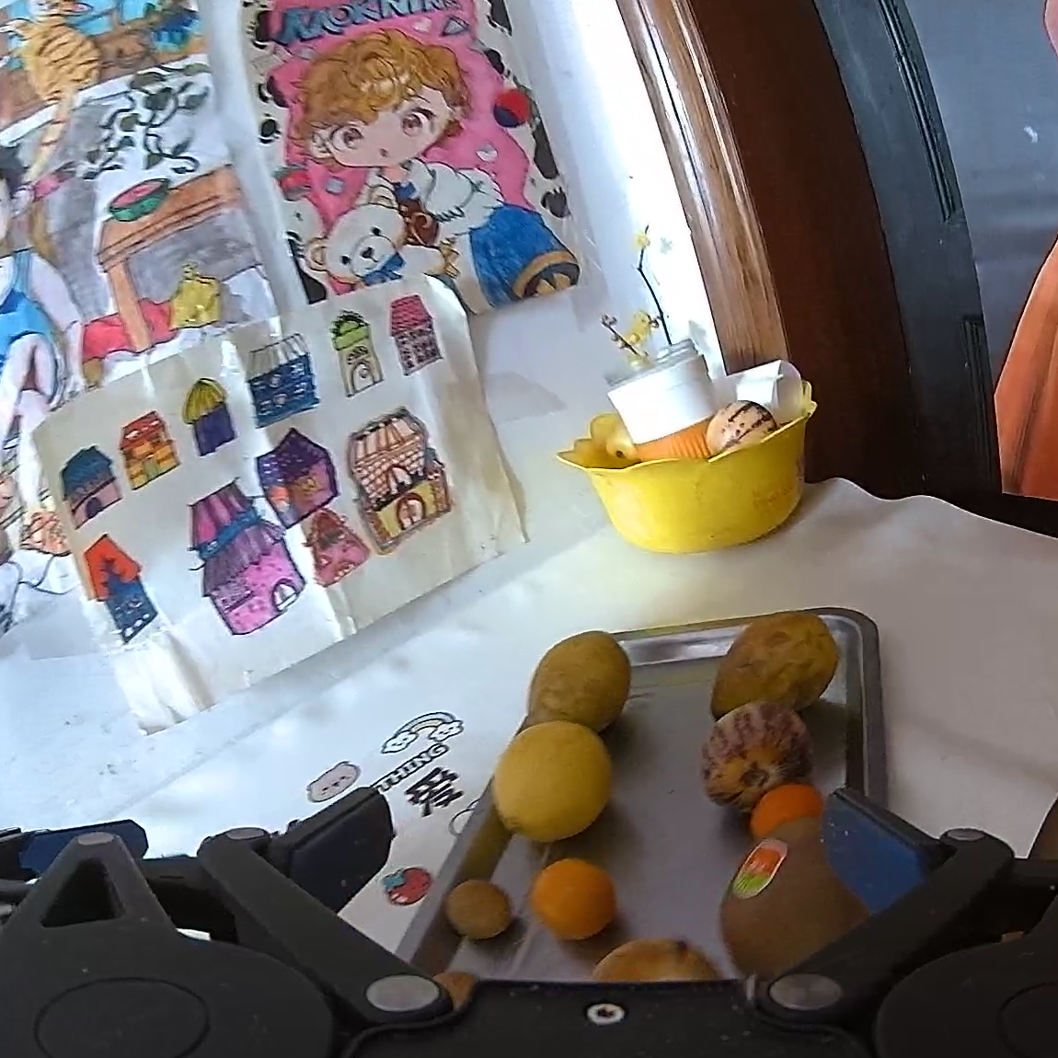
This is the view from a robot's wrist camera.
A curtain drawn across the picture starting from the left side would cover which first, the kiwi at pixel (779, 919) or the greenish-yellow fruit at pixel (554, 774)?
the greenish-yellow fruit
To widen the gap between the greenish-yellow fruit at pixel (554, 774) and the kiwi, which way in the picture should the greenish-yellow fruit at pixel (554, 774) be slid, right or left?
left
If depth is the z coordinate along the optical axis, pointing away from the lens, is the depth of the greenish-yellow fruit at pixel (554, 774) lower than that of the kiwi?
no
